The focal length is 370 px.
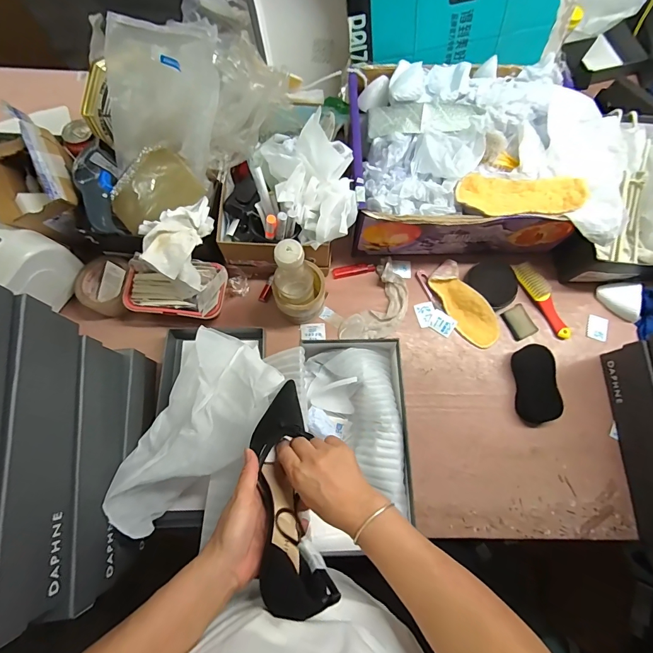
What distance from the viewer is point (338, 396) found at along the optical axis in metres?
0.588

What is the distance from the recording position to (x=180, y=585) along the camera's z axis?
34.4cm

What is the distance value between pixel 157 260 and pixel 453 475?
0.580 m

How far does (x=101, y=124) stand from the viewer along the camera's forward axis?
621mm

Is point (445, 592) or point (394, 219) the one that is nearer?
point (445, 592)

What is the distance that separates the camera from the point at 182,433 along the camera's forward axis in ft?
1.631

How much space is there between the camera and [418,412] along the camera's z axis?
25.05 inches

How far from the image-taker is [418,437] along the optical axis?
0.628 m

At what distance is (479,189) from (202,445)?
0.571 meters

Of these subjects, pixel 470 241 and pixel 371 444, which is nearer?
pixel 371 444

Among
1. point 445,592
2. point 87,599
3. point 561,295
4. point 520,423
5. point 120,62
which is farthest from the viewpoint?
point 561,295

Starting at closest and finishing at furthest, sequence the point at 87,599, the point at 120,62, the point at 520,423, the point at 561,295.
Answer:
the point at 87,599
the point at 120,62
the point at 520,423
the point at 561,295

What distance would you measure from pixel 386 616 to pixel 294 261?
0.432 metres

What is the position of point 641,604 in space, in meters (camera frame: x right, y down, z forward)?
(0.656, 0.577, 0.762)

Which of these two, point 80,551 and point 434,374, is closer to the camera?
point 80,551

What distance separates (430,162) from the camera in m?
0.594

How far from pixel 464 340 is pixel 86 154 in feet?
2.273

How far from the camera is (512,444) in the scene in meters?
0.619

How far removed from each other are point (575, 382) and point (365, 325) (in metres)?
0.386

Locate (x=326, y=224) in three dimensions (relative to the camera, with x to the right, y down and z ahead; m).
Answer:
(0.000, -0.157, 0.565)

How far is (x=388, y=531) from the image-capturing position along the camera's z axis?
14.76 inches

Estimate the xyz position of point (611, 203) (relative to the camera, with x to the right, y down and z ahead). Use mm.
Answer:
(438, -188, 564)

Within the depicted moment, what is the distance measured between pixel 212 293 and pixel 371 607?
49.3cm
